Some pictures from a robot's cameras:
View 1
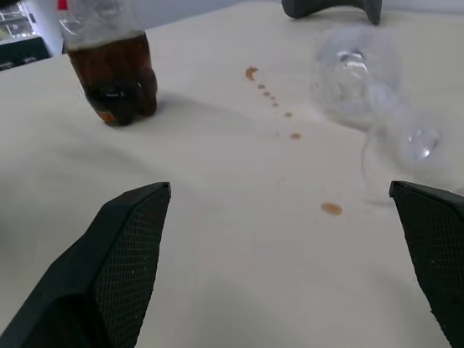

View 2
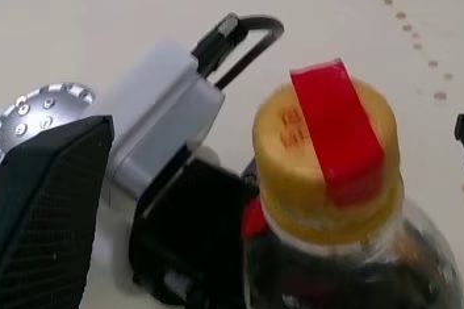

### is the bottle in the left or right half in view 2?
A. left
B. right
B

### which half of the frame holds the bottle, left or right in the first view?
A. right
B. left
B

